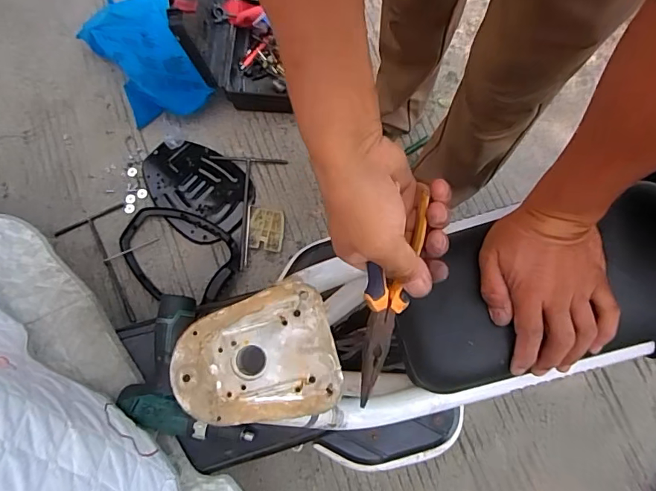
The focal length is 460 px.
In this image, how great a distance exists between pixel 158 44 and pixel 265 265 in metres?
0.663

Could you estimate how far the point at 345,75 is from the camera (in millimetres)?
341

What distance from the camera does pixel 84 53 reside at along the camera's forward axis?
1274 mm

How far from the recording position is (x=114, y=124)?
1.216 metres

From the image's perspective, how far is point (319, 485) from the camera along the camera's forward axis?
3.151 ft

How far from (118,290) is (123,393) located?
0.485 meters

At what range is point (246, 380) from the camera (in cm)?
39.7

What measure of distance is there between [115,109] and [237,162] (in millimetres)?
363

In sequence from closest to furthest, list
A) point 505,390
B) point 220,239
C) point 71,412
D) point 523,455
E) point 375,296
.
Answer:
point 375,296, point 505,390, point 71,412, point 523,455, point 220,239

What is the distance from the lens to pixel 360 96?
13.75 inches

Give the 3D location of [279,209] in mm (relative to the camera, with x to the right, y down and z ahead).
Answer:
(-120, -87, 1147)

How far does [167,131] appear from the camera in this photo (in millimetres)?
1207

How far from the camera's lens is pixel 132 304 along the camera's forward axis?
1079 mm

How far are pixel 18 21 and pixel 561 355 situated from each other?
158.9 centimetres

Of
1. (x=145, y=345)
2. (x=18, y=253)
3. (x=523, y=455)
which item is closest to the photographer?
(x=145, y=345)

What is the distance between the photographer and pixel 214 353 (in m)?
0.405

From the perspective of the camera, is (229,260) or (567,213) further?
(229,260)

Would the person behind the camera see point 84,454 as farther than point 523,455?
No

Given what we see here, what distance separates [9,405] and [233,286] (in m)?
0.614

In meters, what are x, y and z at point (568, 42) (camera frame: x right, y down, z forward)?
(0.278, -0.233, 0.543)

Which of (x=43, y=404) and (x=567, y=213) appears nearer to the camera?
(x=567, y=213)

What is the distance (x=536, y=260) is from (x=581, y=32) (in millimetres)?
285

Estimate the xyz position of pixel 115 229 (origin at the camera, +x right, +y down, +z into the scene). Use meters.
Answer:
(-0.523, -0.037, 1.134)
